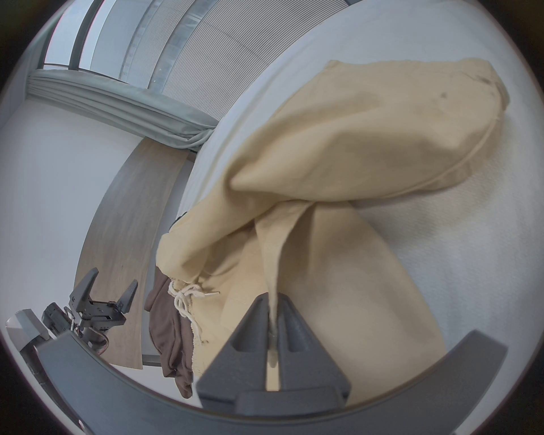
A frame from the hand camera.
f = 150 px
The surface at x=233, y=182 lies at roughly 7.1 cm from the camera.
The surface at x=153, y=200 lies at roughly 75.6 cm from the camera.
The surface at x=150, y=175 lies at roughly 78.4 cm from the camera.
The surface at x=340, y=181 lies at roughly 6.9 cm from the camera.
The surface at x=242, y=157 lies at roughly 6.9 cm from the camera.
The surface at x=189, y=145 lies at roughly 95.3 cm from the camera.
